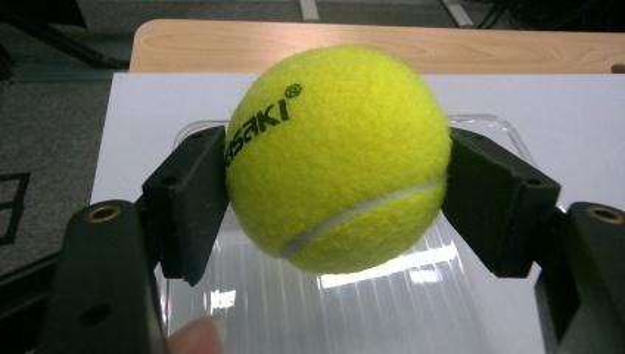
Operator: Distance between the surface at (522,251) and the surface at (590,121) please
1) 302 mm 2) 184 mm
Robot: 1
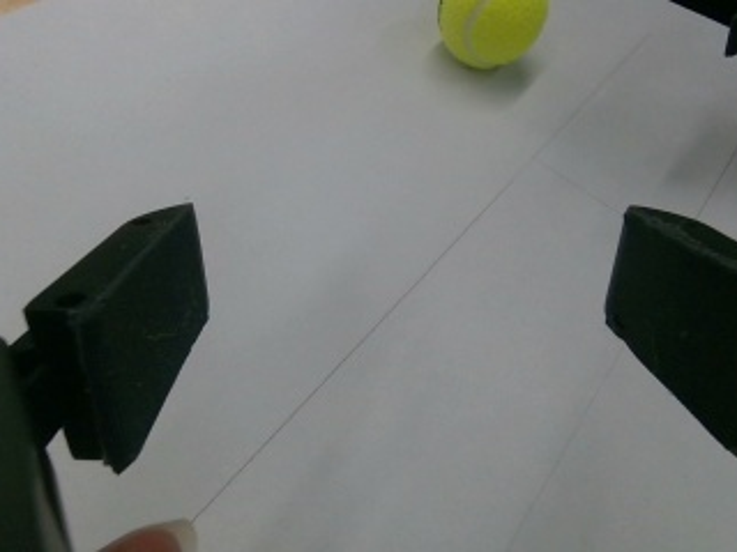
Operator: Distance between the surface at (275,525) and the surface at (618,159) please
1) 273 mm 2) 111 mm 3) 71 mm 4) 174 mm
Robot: 1
